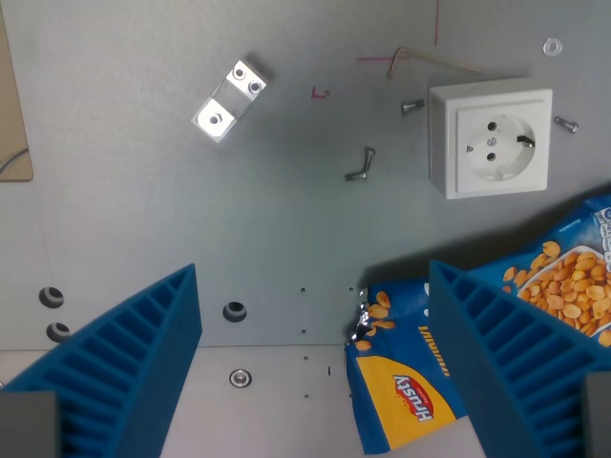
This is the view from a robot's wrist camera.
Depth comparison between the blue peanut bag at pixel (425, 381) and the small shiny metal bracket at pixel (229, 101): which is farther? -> blue peanut bag
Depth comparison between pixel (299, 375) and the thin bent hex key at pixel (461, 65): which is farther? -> pixel (299, 375)
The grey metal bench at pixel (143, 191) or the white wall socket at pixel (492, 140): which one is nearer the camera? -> white wall socket
